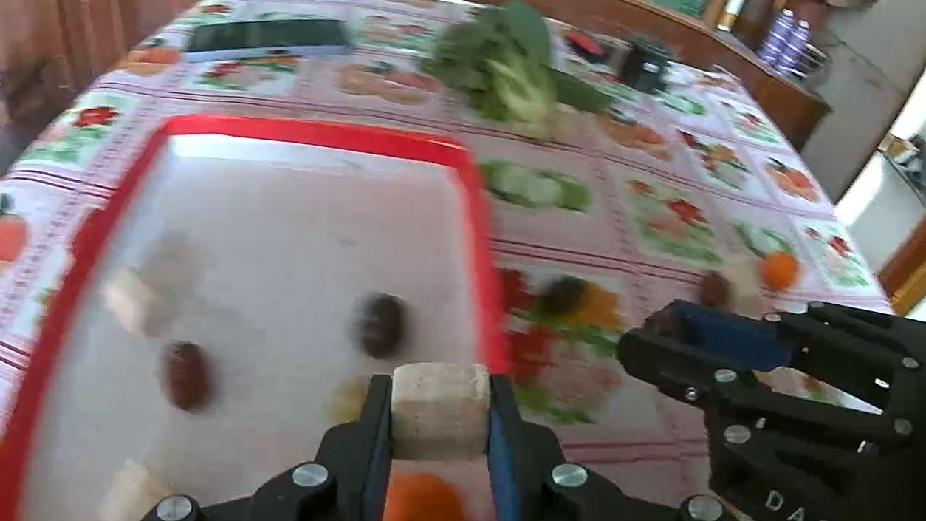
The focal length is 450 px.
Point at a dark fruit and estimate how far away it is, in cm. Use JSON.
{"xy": [379, 323], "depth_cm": 18.8}
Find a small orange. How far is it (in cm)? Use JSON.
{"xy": [777, 266], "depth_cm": 28.4}
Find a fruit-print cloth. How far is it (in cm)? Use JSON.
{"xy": [634, 206], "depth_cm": 31.6}
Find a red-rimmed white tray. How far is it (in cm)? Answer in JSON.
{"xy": [273, 223], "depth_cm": 23.7}
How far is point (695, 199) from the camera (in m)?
0.348
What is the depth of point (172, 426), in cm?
15.6
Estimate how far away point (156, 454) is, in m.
0.147
